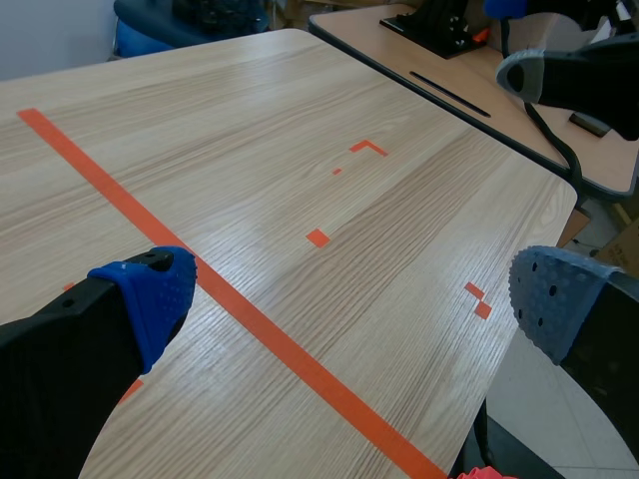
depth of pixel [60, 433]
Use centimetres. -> 7
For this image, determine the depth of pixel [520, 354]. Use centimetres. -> 123
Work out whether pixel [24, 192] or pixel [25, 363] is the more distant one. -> pixel [24, 192]
